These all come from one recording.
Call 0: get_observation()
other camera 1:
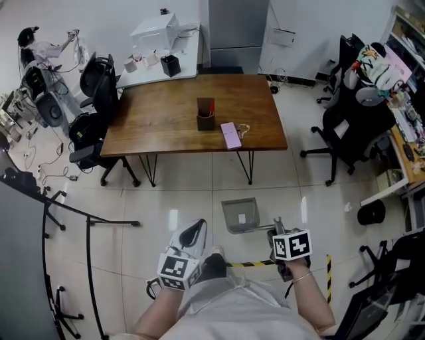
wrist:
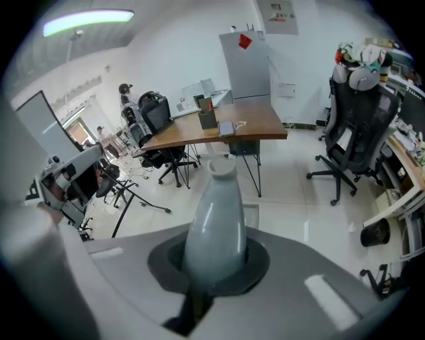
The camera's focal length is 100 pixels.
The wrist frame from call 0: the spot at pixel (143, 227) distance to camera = 1030 mm
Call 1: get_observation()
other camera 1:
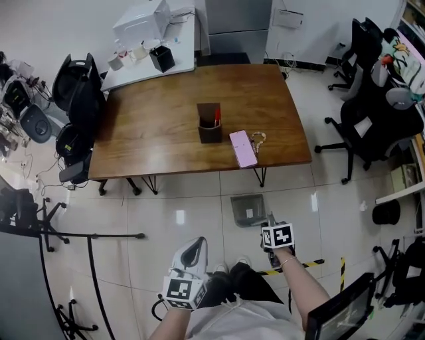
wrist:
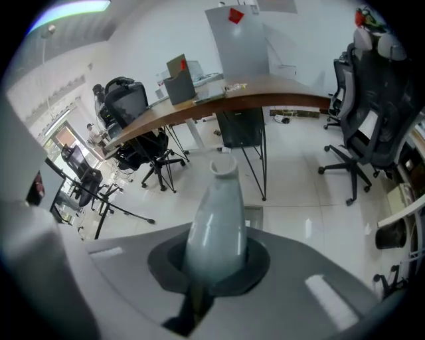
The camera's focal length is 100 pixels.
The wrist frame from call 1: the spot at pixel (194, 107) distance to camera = 208 mm
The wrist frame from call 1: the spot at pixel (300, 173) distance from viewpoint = 765 mm
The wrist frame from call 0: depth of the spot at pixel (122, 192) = 1423 mm
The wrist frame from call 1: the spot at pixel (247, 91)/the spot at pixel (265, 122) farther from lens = The spot at pixel (265, 122)
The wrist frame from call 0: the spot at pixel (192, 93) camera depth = 1053 mm
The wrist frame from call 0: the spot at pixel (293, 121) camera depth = 1473 mm
